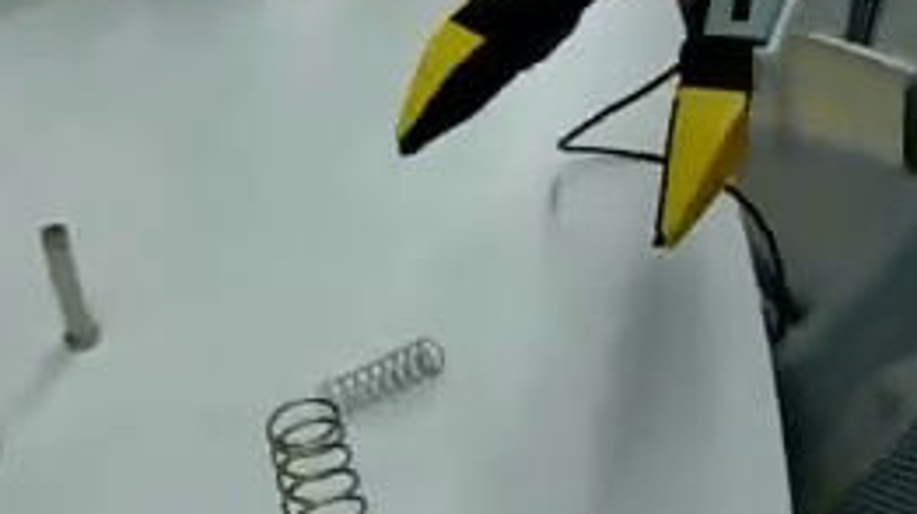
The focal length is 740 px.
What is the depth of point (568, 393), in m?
0.297
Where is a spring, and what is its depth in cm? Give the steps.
Position in the image: (414, 361)
Edges: (329, 402), (441, 352)
Size in pixels = sqrt((441 - 329)^2 + (402 - 352)^2) = 123 px
True size ≈ 5.1 cm
Depth = focal length * true size / size in pixels = 740 * 5.1 / 123 = 30.7 cm
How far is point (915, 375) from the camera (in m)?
0.246
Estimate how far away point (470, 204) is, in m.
0.406
